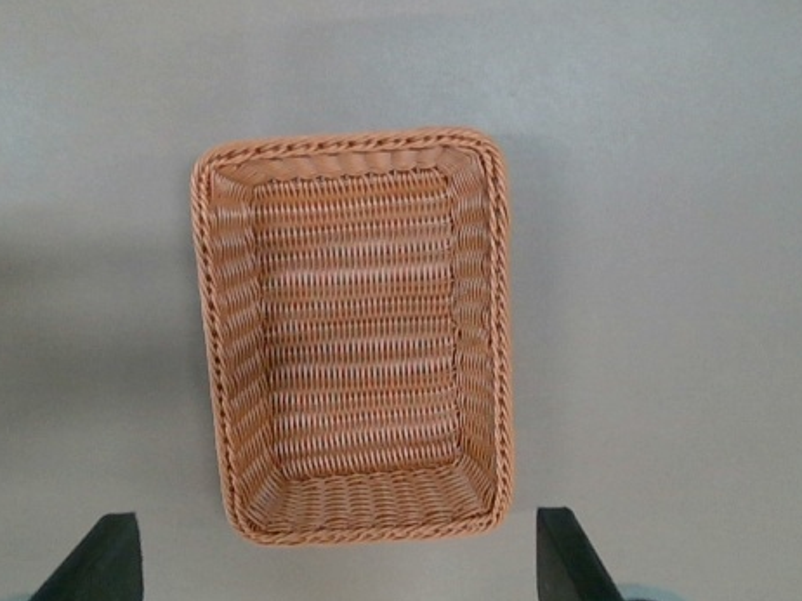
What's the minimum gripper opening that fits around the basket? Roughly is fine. 24 cm
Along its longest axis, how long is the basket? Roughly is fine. 34 cm
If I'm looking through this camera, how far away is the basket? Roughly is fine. 58 cm
